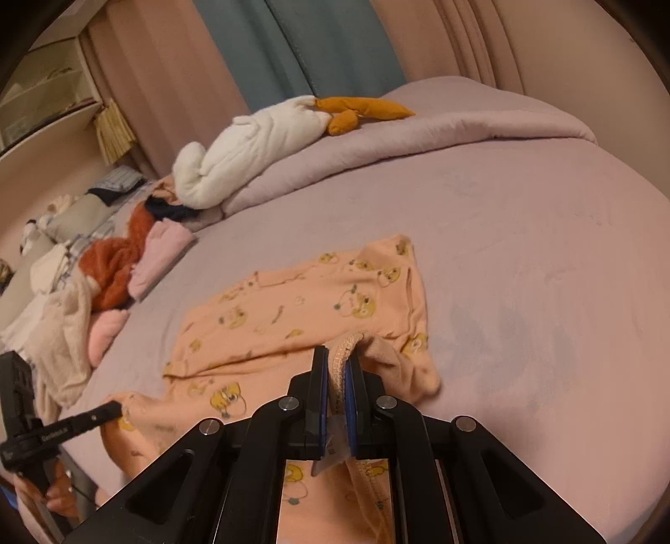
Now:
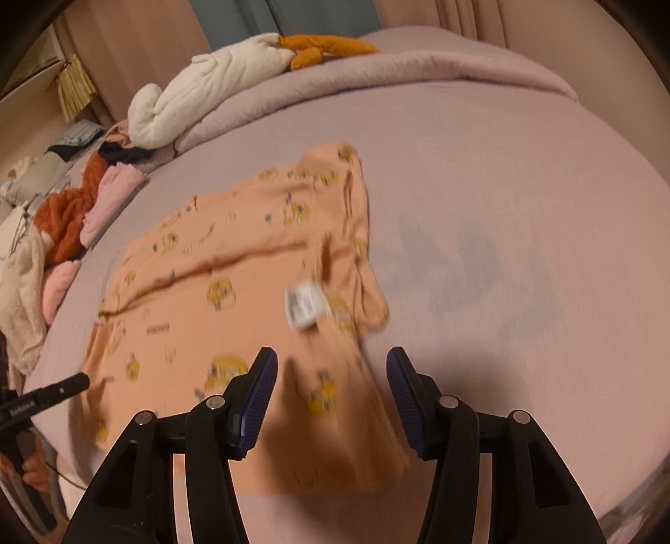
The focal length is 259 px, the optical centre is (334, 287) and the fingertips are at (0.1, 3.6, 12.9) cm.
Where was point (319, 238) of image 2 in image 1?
[386, 331]
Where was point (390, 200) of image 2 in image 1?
[444, 291]
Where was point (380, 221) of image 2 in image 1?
[436, 313]
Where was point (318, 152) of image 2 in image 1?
[378, 245]
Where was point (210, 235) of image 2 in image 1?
[280, 317]
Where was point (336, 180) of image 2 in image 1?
[397, 275]
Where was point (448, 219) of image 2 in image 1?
[492, 307]
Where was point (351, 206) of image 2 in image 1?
[412, 301]
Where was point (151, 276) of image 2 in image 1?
[223, 350]
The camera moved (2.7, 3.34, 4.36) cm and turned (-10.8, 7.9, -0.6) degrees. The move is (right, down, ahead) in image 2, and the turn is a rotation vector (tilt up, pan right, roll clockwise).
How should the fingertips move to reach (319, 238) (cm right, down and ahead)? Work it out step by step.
In image 1: (386, 331)
Lens distortion: small
Without the rotation = (386, 331) rotated by (10.8, -7.9, 0.6) degrees = (349, 282)
Shift in y = 282 - 238 = 44 px
Pixels from centre = 282 - 287 = -5 px
Depth = (focal length * move down - pixels from centre * move ahead) / shift = (259 * 3.34 - (-5) * 4.36) / 44 = (865.06 - (-21.8)) / 44 = 886.86 / 44 = 20.2 cm
Right of the camera = (x - centre x) * depth / focal length = (319 - 334) * 20.2 / 259 = -1.2 cm
Down from the camera = (y - centre y) * depth / focal length = (238 - 287) * 20.2 / 259 = -3.8 cm
From the fingertips = (right, down, depth) - fingertips = (-1.2, -3.8, 20.2) - (0.1, 3.6, 12.9) = (-1.3, -7.4, 7.3) cm
Between the fingers? no
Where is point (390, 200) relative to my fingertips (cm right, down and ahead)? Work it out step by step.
In image 1: (444, 291)
Lens distortion: too large to triangulate
Depth by eye: about 21.0 cm
Right of the camera: about 4.8 cm
Down from the camera: about -7.5 cm
From the fingertips = (right, down, depth) - fingertips = (4.8, -7.5, 21.0) - (0.1, 3.6, 12.9) = (4.7, -11.1, 8.1) cm
Between the fingers? no
